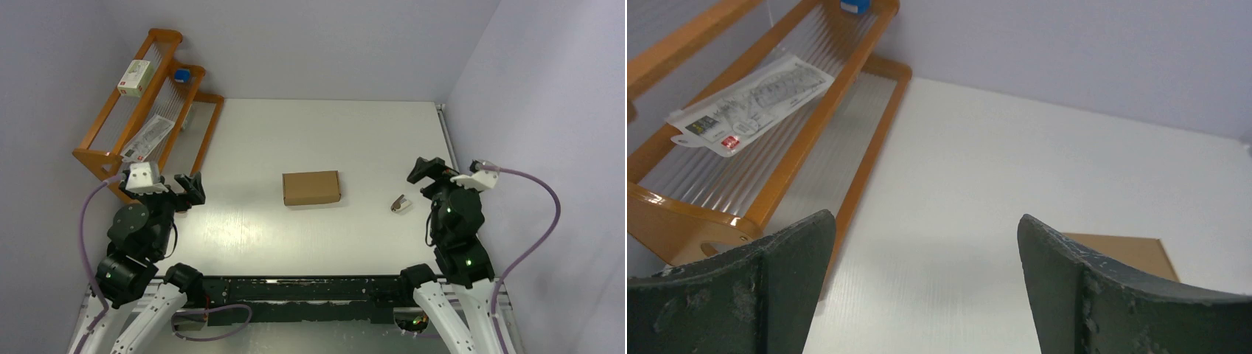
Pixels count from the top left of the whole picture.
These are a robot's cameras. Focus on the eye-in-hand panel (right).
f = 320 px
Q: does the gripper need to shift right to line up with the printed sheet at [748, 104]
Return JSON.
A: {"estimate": false}
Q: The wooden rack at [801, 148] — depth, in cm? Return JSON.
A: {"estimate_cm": 34}
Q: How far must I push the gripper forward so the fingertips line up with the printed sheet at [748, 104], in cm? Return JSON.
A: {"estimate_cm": 21}
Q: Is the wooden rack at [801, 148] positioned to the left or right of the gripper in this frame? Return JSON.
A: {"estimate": "left"}
